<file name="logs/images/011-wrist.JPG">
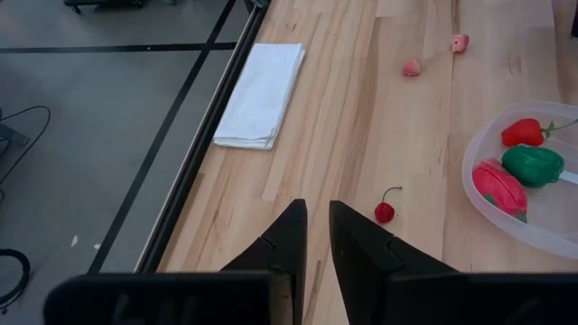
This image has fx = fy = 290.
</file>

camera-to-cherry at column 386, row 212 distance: 38.4 centimeters
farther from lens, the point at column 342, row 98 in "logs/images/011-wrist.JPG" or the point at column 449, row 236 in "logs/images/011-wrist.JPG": the point at column 342, row 98 in "logs/images/011-wrist.JPG"
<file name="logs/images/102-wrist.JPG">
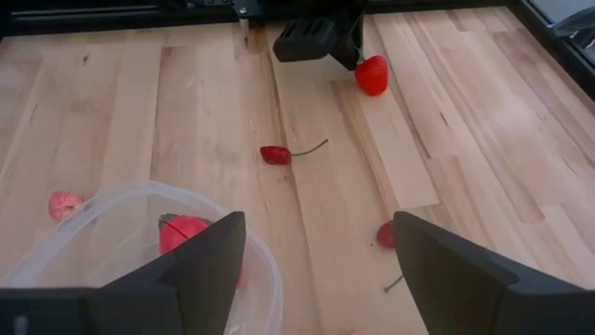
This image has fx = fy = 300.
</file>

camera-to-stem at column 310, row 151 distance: 30.8 centimeters
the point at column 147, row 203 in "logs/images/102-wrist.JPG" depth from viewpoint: 27.3 centimeters
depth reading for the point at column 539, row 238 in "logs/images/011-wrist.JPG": 30.8 centimeters
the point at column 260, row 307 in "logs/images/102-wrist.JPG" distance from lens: 23.3 centimeters
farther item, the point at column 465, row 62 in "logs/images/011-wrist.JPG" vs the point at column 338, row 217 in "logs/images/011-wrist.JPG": the point at column 465, row 62 in "logs/images/011-wrist.JPG"
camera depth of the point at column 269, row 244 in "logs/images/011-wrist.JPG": 7.1 centimeters
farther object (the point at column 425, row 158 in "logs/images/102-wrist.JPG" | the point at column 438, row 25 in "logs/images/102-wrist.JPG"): the point at column 438, row 25 in "logs/images/102-wrist.JPG"
